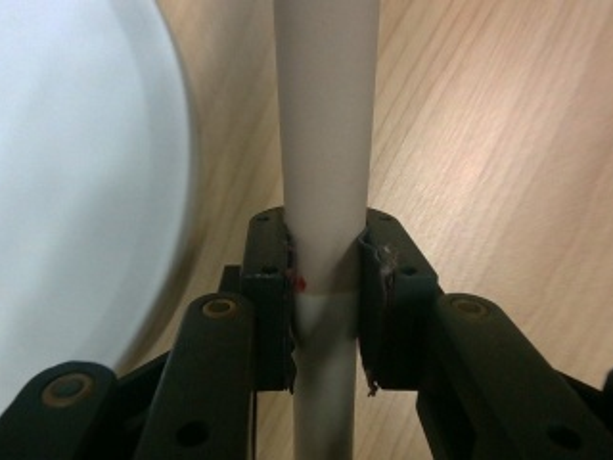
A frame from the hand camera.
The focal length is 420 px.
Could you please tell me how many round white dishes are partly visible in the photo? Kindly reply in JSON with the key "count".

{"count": 1}

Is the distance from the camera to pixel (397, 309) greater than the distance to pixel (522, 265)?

No.

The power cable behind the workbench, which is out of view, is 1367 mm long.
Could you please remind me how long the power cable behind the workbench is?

1367 mm

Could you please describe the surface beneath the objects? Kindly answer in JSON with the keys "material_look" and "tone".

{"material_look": "wood grain", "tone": "light"}

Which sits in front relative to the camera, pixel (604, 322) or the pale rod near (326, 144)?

The pale rod near (326, 144).

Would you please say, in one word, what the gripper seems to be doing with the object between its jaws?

Grasping

